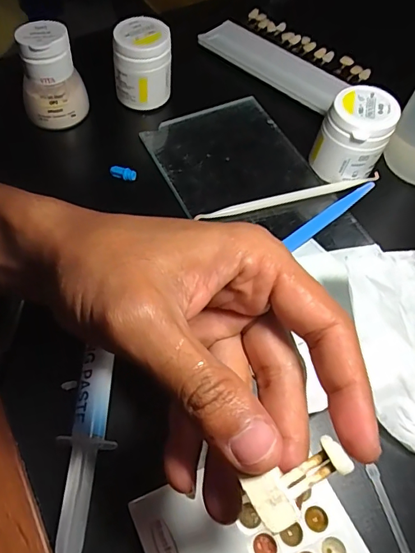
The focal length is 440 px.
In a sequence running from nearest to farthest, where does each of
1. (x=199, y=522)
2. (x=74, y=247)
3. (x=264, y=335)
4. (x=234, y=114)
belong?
(x=74, y=247), (x=264, y=335), (x=199, y=522), (x=234, y=114)

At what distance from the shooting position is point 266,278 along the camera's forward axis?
16.9 cm

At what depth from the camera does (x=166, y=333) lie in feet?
0.46

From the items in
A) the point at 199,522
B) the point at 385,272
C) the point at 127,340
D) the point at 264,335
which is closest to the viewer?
the point at 127,340

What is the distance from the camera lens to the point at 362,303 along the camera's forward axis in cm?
25.0

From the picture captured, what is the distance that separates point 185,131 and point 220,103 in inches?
1.66

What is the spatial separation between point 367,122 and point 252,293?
0.589ft

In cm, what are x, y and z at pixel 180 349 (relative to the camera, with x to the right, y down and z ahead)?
(-0.9, 2.3, 13.9)

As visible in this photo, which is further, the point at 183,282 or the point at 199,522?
the point at 199,522

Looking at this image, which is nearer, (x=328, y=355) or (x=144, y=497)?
(x=328, y=355)

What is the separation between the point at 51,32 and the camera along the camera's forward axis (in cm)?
29.6

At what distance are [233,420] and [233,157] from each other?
24.2 cm

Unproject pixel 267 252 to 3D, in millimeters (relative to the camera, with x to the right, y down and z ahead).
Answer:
(22, -9, 171)

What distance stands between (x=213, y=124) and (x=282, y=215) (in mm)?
97

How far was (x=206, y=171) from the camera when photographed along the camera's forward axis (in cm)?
32.8

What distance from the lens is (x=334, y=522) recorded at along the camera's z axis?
213mm

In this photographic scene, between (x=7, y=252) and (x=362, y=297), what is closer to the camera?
(x=7, y=252)

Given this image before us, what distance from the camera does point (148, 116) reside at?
365 mm

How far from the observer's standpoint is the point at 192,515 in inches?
8.08

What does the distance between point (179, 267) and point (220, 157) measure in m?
0.19

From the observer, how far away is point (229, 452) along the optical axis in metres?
0.13

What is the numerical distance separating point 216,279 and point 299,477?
0.07m

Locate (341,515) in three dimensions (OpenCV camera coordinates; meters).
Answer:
(0.061, 0.112, 0.216)
